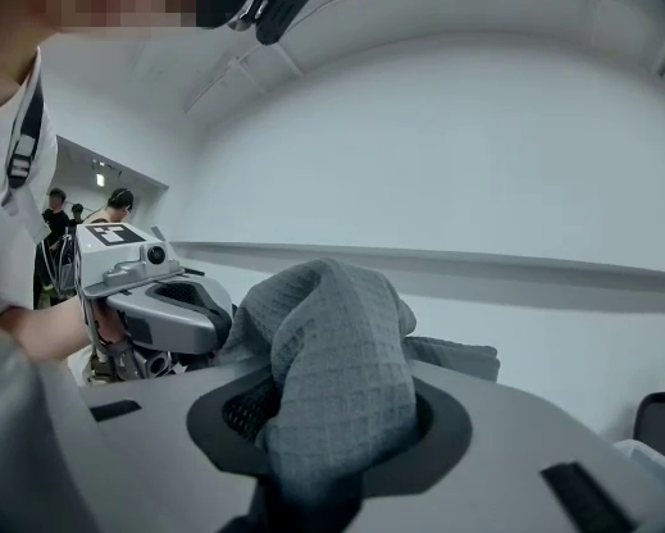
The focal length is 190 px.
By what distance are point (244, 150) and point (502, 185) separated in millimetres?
1700

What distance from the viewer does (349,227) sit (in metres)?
0.770

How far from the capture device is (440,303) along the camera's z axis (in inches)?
26.84

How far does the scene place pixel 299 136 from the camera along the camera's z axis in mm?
1055

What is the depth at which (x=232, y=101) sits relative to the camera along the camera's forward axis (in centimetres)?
159.0

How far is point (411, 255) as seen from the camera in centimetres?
72.3

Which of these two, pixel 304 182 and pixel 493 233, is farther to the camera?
pixel 304 182

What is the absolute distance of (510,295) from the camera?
554 mm

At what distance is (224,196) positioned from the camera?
1.336 m

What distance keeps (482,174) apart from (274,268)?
3.636ft

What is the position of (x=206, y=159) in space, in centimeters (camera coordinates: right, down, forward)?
(-140.6, -119.1, 177.2)

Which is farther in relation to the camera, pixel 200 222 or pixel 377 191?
pixel 200 222

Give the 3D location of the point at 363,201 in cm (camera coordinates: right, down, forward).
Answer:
(12.6, -26.6, 76.3)

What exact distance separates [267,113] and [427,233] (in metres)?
1.652

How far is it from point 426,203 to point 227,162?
1664 millimetres

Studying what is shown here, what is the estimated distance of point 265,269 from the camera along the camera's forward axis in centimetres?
117.0

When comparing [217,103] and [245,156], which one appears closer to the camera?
[245,156]

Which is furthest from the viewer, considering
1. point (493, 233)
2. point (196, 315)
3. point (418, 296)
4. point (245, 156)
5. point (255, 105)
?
point (255, 105)

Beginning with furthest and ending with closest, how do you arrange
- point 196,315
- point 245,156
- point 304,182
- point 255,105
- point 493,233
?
point 255,105
point 245,156
point 304,182
point 493,233
point 196,315

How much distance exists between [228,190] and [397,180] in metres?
1.253

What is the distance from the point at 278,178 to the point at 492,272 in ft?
3.785

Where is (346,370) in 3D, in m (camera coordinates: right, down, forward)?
(0.005, 0.038, 0.066)

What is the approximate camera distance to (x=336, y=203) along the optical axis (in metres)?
0.827
